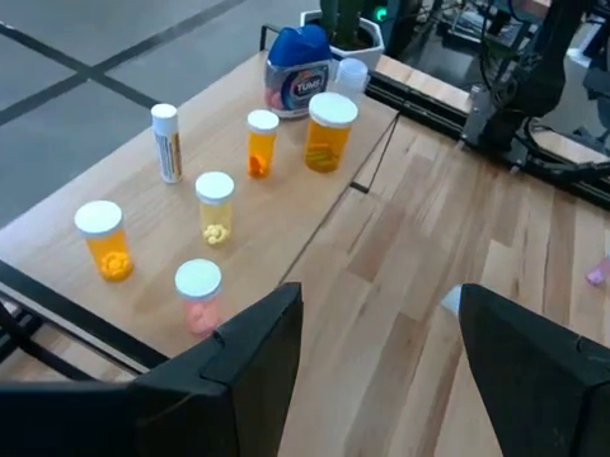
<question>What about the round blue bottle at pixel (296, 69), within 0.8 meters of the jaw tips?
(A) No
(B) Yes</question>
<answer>(B)</answer>
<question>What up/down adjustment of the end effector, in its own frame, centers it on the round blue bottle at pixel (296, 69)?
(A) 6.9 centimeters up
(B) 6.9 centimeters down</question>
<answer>(A)</answer>
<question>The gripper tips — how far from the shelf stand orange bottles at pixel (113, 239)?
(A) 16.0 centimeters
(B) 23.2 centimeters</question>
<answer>(B)</answer>
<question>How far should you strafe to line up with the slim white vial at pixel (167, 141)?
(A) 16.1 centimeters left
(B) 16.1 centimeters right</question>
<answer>(A)</answer>
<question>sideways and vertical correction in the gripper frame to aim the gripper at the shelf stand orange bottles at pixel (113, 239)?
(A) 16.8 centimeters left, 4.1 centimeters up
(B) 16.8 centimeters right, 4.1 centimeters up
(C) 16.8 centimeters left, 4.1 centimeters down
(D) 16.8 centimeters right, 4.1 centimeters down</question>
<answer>(C)</answer>
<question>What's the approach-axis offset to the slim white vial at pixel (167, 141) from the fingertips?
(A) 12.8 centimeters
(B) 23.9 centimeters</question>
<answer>(B)</answer>
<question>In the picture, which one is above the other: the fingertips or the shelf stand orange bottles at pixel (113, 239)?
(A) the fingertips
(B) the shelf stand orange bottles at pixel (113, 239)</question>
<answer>(B)</answer>
